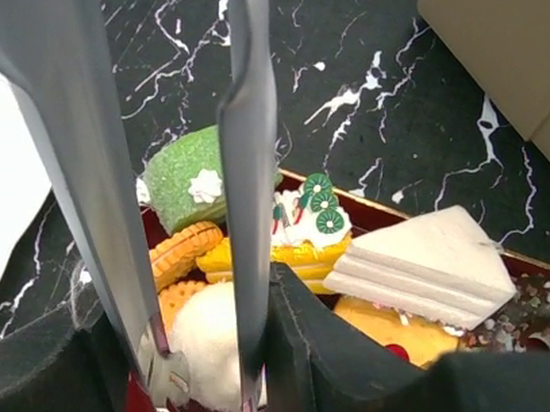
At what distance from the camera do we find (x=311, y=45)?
13.77 inches

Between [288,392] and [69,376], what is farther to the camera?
[69,376]

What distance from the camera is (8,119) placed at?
0.316m

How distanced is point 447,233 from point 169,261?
0.395ft

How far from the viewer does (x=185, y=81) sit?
0.342m

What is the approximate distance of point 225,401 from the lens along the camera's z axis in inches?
9.80

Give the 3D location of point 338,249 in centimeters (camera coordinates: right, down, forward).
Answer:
(2.6, 1.8, 25.3)

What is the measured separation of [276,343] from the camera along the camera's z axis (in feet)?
0.293

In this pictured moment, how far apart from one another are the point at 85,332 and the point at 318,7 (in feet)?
1.011

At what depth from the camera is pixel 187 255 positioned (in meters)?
0.260

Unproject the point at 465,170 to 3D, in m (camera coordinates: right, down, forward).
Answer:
(0.100, -0.019, 0.320)

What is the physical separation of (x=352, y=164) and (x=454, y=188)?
0.055 metres

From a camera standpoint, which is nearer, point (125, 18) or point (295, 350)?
point (295, 350)

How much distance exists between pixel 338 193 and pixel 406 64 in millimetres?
103

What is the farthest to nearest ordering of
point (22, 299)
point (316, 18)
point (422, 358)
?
point (316, 18) → point (22, 299) → point (422, 358)

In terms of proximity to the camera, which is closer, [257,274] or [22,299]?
[257,274]

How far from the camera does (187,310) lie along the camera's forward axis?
255mm

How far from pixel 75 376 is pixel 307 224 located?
7.44 inches

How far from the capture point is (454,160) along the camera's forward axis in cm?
32.2

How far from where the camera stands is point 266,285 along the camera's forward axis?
0.332 ft

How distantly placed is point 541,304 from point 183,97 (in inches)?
8.36

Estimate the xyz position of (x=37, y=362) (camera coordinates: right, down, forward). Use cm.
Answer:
(-3.3, 2.2, 7.9)

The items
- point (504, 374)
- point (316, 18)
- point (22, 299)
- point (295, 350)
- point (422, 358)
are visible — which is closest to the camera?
point (504, 374)
